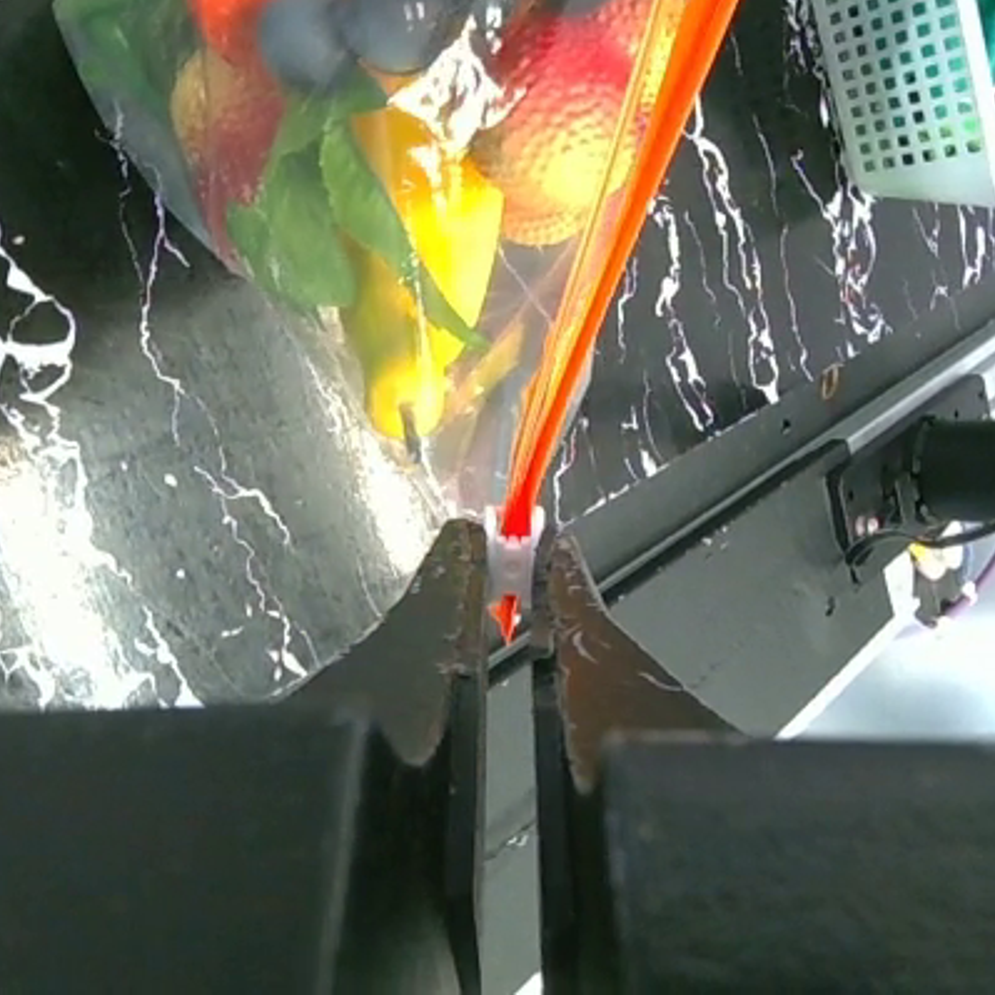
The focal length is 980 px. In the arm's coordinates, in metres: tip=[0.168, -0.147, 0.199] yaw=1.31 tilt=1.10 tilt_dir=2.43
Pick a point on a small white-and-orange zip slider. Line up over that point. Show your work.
Small white-and-orange zip slider: pixel (512, 539)
Where the gripper would land: (102, 494)
Offset right in the image: about -0.013 m, after correcting for the viewing angle (in raw pixels, the point is right of the landing spot)
Offset up in the image: about 0.000 m
Image right, in the arm's axes = (cos(yaw), sin(yaw)) = (cos(1.31), sin(1.31)) = (0.258, 0.966)
Image up, in the arm's axes = (-sin(yaw), cos(yaw)) = (-0.966, 0.258)
Move = offset right * image right + offset up * image up = -0.013 * (0.258, 0.966) + 0.000 * (-0.966, 0.258) = (-0.003, -0.013) m
New position = tip + move = (0.168, -0.147) + (-0.003, -0.013) = (0.165, -0.160) m
Distance to move = sqrt((-0.003)^2 + (-0.013)^2) = 0.013 m
Lined up already (within 0.02 m)? 0.013 < 0.02, so yes
